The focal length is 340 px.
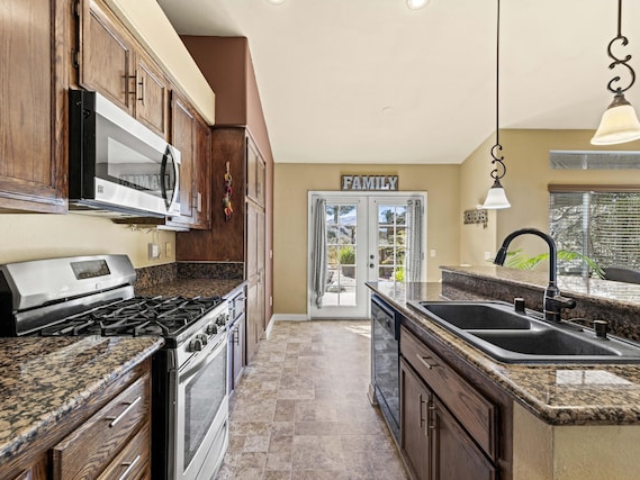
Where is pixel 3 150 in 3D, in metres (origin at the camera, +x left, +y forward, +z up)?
(0.89, 0.95, 0.25)

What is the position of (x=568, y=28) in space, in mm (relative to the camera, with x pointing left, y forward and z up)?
(-2090, 2950, 1780)

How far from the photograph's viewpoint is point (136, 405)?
3.64ft

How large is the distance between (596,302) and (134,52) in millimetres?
2323

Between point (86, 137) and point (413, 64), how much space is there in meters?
2.97

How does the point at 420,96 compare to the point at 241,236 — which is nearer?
the point at 241,236

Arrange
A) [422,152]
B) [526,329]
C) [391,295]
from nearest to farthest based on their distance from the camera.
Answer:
1. [526,329]
2. [391,295]
3. [422,152]

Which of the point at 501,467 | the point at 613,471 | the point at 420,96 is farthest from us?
the point at 420,96

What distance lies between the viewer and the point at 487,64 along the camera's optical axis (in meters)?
3.28

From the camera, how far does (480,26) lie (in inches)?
112

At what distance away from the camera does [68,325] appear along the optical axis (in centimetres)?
139

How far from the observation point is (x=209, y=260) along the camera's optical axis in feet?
9.71

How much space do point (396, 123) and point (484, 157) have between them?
134 cm

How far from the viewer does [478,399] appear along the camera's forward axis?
1.02 metres

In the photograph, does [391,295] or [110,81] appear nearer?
[110,81]

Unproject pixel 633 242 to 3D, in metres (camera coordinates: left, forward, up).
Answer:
(-4.10, 4.60, -0.03)

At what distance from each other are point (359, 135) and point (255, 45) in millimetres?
1898

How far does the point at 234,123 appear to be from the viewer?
9.58ft

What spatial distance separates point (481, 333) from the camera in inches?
52.1

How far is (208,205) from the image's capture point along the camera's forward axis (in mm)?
2863

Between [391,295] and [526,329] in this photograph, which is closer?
[526,329]

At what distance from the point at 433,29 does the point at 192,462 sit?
339 centimetres

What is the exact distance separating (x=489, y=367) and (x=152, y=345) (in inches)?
41.3
